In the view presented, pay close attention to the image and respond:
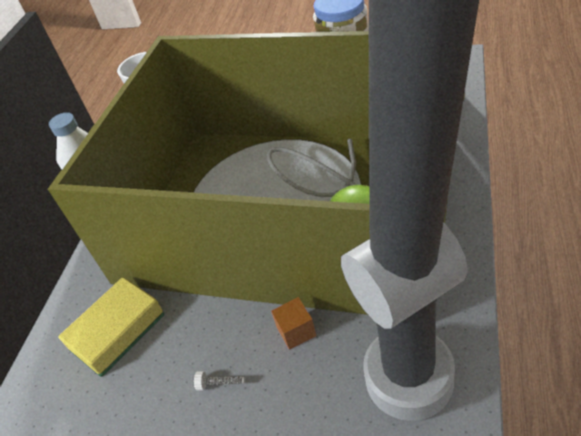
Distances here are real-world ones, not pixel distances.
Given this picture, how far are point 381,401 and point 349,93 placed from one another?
41.7cm

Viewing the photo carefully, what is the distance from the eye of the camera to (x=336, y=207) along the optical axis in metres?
0.53

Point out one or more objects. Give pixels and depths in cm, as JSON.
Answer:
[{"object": "bolt", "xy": [205, 381], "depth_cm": 61.5}, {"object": "block", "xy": [293, 322], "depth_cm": 62.0}, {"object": "sponge", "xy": [112, 326], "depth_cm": 66.1}]

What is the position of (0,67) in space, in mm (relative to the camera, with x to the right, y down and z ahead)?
(-496, -257, 1007)

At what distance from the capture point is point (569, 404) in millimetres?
1203

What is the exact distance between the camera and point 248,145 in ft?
2.90

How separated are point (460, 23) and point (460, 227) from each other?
1.577 feet

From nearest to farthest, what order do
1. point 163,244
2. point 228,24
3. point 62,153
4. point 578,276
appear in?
1. point 163,244
2. point 62,153
3. point 578,276
4. point 228,24

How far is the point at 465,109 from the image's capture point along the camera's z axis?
85.8 cm

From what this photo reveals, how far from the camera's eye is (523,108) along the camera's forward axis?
1.84m

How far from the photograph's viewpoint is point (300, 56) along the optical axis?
0.77 m

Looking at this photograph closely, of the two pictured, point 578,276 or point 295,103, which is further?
point 578,276

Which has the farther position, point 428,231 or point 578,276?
point 578,276

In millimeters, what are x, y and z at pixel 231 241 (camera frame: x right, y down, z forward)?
(-62, 24, 611)

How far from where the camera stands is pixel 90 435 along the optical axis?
0.61m

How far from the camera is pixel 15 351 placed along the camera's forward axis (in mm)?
1058

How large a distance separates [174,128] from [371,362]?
467mm

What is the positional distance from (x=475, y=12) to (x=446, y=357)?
38.0cm
